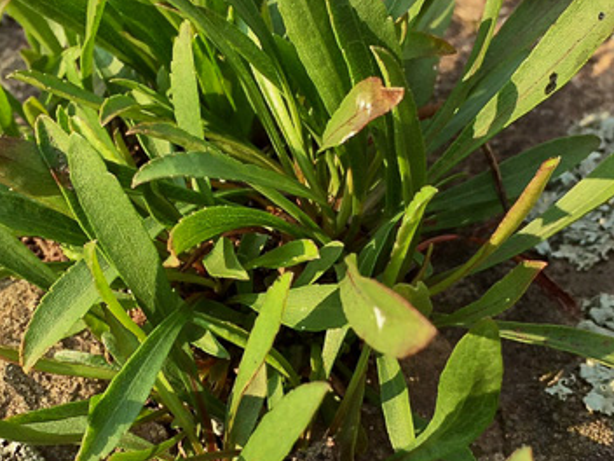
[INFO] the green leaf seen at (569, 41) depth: 11.8 in
